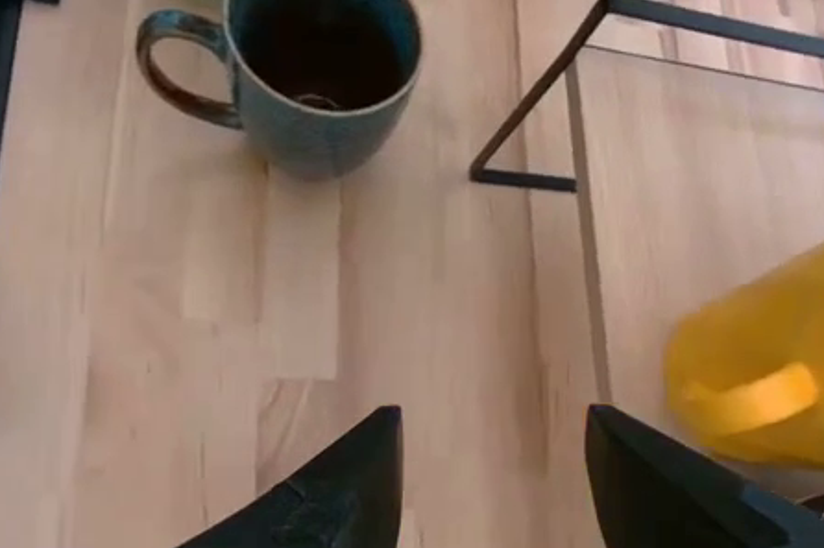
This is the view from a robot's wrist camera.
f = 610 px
Sweeping the dark mug at x=315, y=47 farther from the handle at x=754, y=405: fingers go on which side of the dark mug at x=315, y=47, right or left, in the camera view? Answer in JSON. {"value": "right"}
For someone being photographed and looking back at this camera, is the handle at x=754, y=405 on their left or right? Answer in JSON. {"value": "left"}
